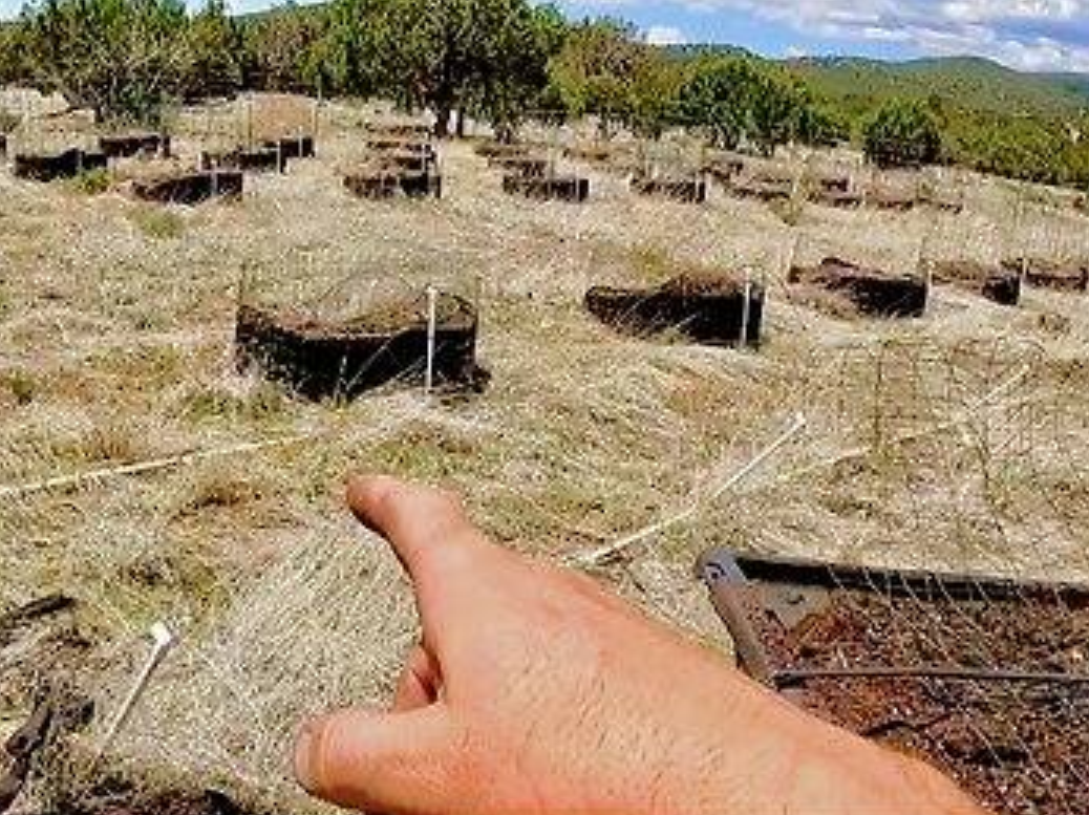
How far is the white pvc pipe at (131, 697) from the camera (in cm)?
220.3
